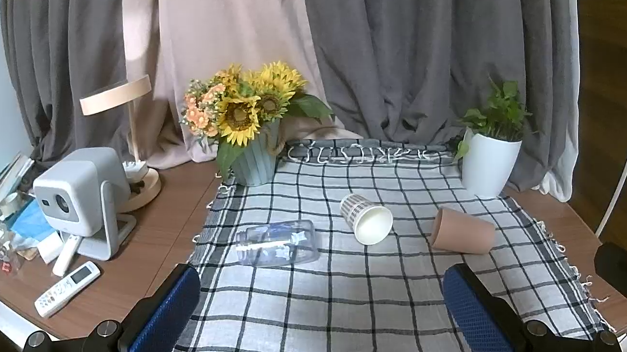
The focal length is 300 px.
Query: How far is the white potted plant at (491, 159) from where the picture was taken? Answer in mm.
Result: 572 millimetres
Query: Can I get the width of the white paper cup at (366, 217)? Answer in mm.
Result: 67 millimetres
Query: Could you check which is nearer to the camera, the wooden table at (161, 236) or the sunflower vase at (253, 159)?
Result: the wooden table
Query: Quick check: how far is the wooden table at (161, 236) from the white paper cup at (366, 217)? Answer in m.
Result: 0.403 metres
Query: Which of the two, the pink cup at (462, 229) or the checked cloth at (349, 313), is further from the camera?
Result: the pink cup
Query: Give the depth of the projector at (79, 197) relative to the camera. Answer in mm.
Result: 374 millimetres
